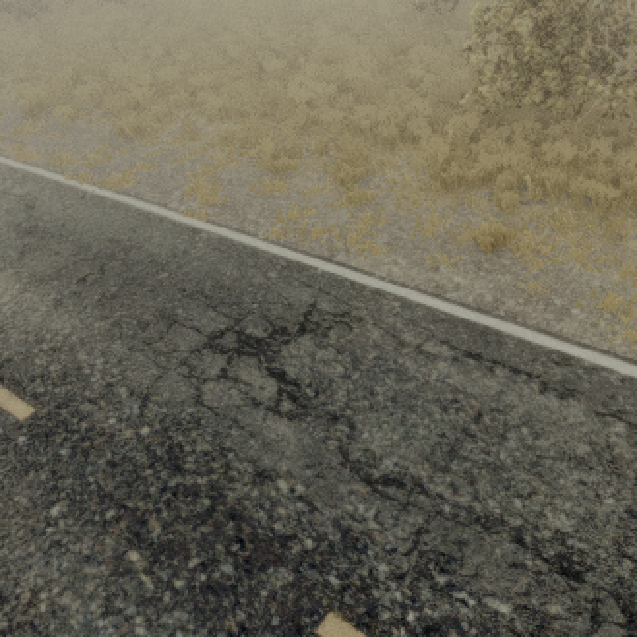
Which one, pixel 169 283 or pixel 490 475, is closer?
pixel 490 475

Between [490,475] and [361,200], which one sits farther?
[361,200]

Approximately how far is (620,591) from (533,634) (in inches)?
29.5

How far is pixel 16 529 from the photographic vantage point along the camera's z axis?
6.25 metres

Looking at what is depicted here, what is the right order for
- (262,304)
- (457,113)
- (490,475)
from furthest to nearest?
(457,113) > (262,304) > (490,475)

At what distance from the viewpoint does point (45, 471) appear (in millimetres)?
6674

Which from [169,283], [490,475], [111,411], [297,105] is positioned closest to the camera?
[490,475]

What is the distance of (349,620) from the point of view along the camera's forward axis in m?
5.01

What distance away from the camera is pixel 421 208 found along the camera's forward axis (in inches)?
369

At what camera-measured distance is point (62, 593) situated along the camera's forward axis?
5700 mm

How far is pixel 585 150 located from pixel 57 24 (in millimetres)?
17861

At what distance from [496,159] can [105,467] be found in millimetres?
7020

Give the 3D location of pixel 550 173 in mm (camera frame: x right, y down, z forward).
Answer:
(3501, -2192, 8801)

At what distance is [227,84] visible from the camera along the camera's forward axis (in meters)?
14.1

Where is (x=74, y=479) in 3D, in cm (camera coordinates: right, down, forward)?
(-233, 151, 653)

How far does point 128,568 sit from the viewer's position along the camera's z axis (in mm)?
5726

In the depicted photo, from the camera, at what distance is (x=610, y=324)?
6.83 metres

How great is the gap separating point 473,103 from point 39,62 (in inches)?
508

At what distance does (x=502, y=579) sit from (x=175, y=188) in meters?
8.55

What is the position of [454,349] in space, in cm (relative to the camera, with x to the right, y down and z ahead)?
(154, 32, 689)

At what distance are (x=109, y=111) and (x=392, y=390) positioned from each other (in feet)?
34.4

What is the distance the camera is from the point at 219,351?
7.49m
